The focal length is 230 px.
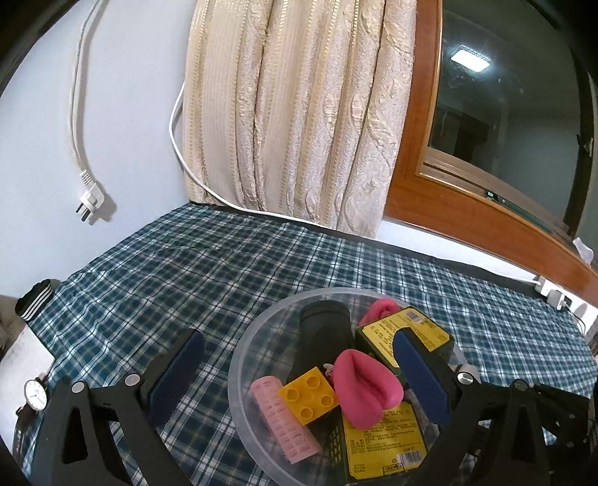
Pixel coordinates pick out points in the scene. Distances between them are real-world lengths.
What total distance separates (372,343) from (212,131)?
428 millimetres

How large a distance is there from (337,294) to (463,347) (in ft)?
0.631

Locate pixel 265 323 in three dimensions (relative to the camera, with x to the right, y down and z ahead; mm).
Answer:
(-32, 56, 206)

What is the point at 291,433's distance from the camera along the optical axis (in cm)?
12.4

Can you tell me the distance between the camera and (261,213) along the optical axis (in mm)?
481

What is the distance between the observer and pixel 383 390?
131mm

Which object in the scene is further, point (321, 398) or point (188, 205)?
point (188, 205)

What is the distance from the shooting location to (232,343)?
0.212 metres

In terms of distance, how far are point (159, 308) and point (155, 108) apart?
0.367 metres

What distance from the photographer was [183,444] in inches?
4.58

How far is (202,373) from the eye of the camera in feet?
0.578

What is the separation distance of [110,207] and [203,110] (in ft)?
0.797

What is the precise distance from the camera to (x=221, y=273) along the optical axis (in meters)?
0.299

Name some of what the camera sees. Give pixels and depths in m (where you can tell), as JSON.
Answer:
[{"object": "pink lip-shaped toy", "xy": [364, 389], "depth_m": 0.135}, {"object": "black cylinder", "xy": [325, 333], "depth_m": 0.187}, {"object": "yellow toy brick", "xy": [308, 396], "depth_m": 0.133}, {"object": "white plug", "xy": [90, 198]}, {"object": "pink hair roller", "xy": [288, 426], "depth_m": 0.127}, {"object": "wristwatch", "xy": [36, 394]}]

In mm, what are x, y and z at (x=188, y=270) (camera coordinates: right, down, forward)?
(-155, 10, 292)

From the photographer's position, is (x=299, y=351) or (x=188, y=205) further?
(x=188, y=205)

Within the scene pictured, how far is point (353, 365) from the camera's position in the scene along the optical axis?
149 millimetres

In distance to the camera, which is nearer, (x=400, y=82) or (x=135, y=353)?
(x=135, y=353)
